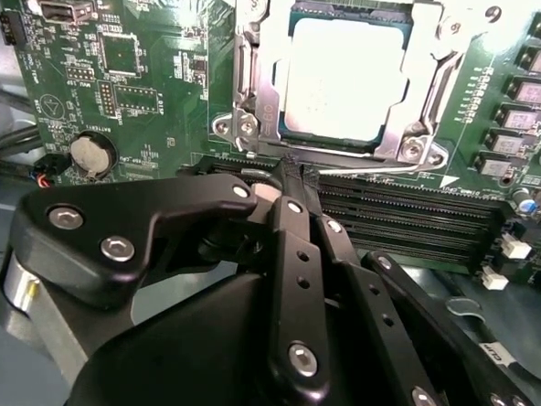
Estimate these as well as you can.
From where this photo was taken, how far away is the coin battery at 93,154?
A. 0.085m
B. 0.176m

B

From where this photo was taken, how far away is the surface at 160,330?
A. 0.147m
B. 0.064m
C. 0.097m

B

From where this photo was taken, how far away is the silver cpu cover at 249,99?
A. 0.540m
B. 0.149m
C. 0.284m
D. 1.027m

B

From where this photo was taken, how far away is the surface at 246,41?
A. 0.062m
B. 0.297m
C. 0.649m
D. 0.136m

D

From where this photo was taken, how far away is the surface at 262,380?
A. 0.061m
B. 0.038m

A

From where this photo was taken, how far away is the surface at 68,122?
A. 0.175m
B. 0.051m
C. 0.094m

A

